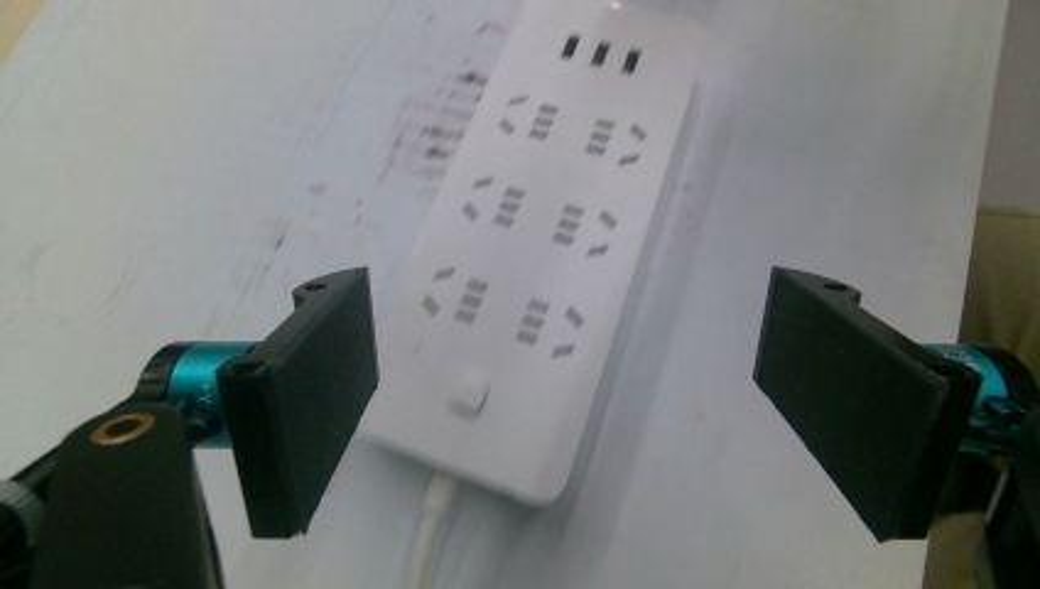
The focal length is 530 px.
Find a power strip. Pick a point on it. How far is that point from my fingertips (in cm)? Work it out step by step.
Where the fingertips would meet: at (565, 329), depth ≈ 11.4 cm
Power strip: at (499, 325), depth ≈ 20.1 cm
Forward = object depth - fingertip depth = 20.1 - 11.4 = 8.7 cm
Right of the fingertips ≈ -1.8 cm
Down from the fingertips ≈ 0.4 cm
Distance = √(forward² + right² + down²) = √(8.7² + (-1.8)² + 0.4²) = 8.9 cm
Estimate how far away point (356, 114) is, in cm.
27.0
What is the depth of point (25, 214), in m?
0.267
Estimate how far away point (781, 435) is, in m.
0.209
